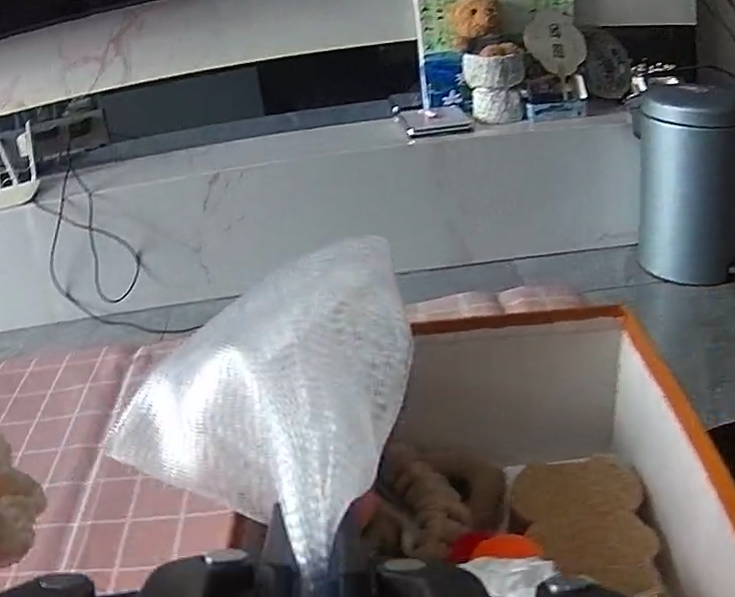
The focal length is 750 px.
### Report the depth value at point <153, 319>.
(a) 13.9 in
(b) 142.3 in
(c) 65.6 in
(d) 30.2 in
c

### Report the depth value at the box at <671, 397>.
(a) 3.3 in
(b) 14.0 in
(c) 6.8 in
b

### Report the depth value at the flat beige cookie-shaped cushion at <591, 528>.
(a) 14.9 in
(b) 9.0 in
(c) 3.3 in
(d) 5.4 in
a

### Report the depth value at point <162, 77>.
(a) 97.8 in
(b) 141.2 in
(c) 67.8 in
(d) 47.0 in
c

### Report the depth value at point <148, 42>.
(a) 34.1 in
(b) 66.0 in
b

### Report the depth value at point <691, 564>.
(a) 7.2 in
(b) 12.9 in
b

